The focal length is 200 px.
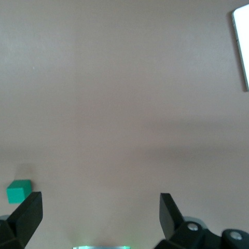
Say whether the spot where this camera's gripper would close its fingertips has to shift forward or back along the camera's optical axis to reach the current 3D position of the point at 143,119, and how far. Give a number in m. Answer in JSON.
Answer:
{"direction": "forward", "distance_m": 0.415}

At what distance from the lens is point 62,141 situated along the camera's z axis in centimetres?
57.3

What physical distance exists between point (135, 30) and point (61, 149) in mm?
387

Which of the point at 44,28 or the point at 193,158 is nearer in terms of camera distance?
the point at 44,28

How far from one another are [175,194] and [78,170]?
0.317 meters

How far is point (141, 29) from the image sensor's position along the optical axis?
0.521 metres

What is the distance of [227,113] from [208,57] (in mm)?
172

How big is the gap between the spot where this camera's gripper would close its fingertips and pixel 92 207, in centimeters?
51.9

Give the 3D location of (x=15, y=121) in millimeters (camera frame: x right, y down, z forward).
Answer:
(-305, -9, 549)

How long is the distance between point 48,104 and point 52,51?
140 mm

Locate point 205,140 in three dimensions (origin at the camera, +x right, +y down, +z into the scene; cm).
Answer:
(24.2, 4.9, 60.8)

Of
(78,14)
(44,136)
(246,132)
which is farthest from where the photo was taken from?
(246,132)

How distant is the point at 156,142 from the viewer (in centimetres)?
59.7

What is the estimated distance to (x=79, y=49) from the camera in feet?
1.706

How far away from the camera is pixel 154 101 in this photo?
1.864ft

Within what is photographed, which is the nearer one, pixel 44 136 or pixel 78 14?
pixel 78 14

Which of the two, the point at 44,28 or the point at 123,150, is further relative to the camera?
the point at 123,150

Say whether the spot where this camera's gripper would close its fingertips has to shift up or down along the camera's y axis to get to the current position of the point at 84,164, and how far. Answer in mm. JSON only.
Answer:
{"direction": "down", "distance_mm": 60}

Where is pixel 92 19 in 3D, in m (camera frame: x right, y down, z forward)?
(-0.083, -0.269, 0.506)

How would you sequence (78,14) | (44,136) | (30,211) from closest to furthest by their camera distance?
(30,211)
(78,14)
(44,136)

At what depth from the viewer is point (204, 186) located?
0.644 metres

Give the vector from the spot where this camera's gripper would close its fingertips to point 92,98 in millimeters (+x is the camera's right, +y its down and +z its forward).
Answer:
(-71, -131, 389)

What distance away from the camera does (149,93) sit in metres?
0.562

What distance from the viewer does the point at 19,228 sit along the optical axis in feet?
0.370

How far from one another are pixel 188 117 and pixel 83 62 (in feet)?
1.090

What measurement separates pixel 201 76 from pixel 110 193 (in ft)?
1.433

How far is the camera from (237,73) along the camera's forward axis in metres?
0.569
